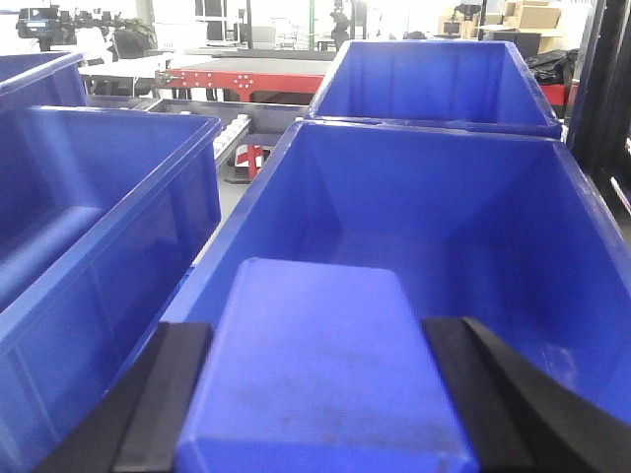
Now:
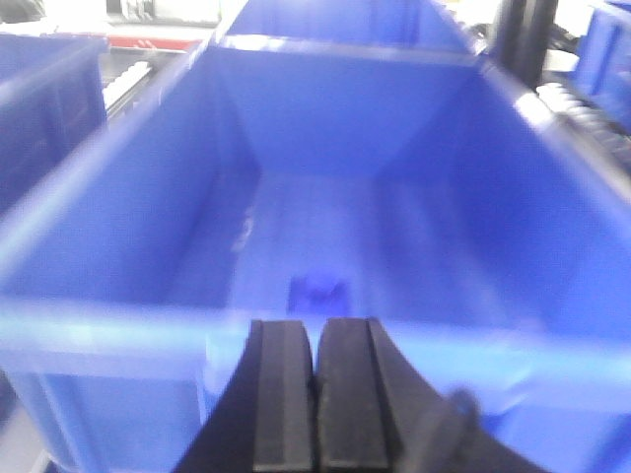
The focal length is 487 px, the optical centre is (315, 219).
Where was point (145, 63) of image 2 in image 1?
[245, 116]
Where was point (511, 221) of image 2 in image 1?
[569, 301]
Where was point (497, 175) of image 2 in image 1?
[560, 254]
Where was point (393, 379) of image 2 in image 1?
on the gripper
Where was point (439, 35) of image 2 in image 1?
[518, 96]
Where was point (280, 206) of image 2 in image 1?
[358, 263]
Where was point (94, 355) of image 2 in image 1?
hidden
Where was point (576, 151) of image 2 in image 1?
[626, 251]
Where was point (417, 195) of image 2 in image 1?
[487, 257]
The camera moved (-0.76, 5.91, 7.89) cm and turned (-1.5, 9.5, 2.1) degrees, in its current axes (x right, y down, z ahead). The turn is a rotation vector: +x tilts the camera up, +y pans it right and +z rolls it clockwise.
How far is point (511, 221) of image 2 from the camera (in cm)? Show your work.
In image 1: (569, 301)
Lens distortion: small
With the camera's turn undone = (569, 301) rotated by (1.5, -9.5, -2.1) degrees = (475, 276)
Shift in y = 276 − 221 = 55 px
Pixels from centre = 276 − 219 = 57 px
Depth = (focal length × move down − pixels from centre × move ahead) / shift = (487 × 5.91 − 57 × 7.89) / 55 = (2878.17 − 449.73) / 55 = 2428.44 / 55 = 44.2 cm
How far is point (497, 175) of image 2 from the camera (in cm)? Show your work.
In image 1: (560, 254)
Lens distortion: small
With the camera's turn undone = (560, 254) rotated by (1.5, -9.5, -2.1) degrees = (466, 232)
Shift in y = 232 − 175 = 57 px
Pixels from centre = 232 − 219 = 13 px
Depth = (focal length × move down − pixels from centre × move ahead) / shift = (487 × 5.91 − 13 × 7.89) / 57 = (2878.17 − 102.57) / 57 = 2775.6 / 57 = 48.7 cm
